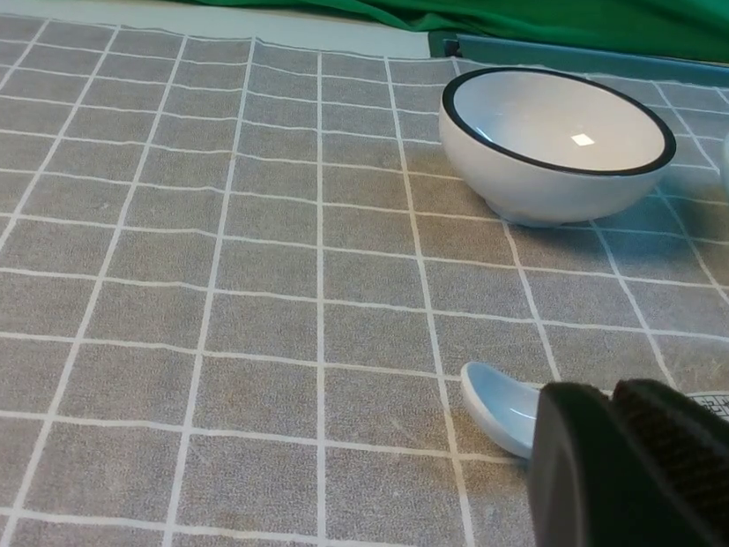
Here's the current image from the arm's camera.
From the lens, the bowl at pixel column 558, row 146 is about 42.9 centimetres away.
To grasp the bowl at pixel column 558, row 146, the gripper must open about 10.7 centimetres.
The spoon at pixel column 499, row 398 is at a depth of 28.0 centimetres.
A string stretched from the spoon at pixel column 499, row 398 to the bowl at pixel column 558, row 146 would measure 19.6 centimetres.
